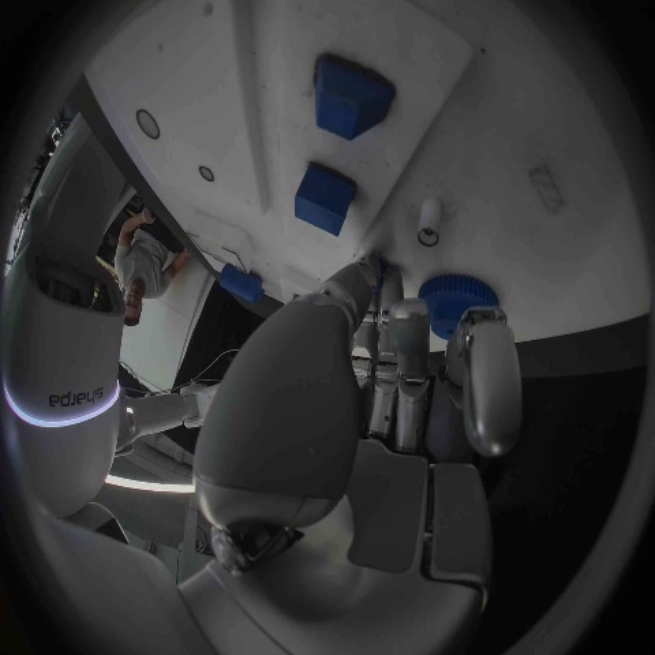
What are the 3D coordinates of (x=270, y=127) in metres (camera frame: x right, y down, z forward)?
(-0.027, -0.074, 0.063)

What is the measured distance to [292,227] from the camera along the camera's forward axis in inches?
4.65

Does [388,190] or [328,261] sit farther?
[328,261]

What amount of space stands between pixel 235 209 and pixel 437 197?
142mm

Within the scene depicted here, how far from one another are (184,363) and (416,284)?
5.468 ft

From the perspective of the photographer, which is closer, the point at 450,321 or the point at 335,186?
the point at 335,186

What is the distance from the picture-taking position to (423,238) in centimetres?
7.0

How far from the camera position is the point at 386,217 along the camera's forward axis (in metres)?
0.090

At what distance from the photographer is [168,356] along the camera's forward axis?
121.2cm

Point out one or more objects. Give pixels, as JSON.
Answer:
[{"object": "board", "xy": [532, 96]}]

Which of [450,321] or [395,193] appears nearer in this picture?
[395,193]

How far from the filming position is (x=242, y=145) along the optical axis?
0.220 ft

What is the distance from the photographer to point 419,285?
13.1 centimetres

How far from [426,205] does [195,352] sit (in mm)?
1657

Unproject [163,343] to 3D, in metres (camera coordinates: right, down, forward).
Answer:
(-1.428, 0.103, 1.206)

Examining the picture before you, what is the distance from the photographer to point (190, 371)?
1.226m

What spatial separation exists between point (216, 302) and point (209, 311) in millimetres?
87

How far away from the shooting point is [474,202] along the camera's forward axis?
5.8 cm
